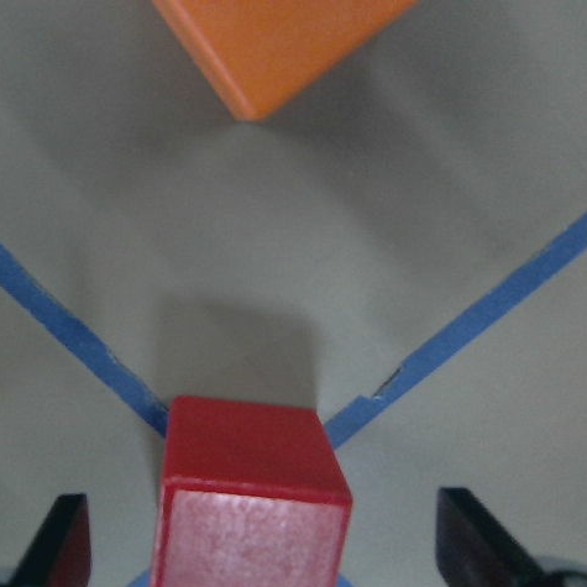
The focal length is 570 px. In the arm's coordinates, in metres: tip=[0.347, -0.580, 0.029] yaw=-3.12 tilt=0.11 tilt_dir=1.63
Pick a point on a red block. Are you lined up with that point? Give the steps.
Red block: at (256, 497)
Going straight down, the gripper lands at: (258, 503)
Gap right in the image ≈ -0.002 m
Gap up in the image ≈ 0.010 m
Image right, in the arm's axes = (cos(yaw), sin(yaw)) = (cos(-3.12), sin(-3.12)) = (-1.000, -0.022)
Image up, in the arm's axes = (-sin(yaw), cos(yaw)) = (0.022, -1.000)
Move = gap right × image right + gap up × image up = -0.002 × (-1.000, -0.022) + 0.010 × (0.022, -1.000) = (0.002, -0.010) m
New position = tip + move = (0.347, -0.580) + (0.002, -0.010) = (0.349, -0.590) m
Distance to move = √(0.002² + (-0.010)²) = 0.010 m
Lined up (within 0.02 m)? 0.010 < 0.02, so yes
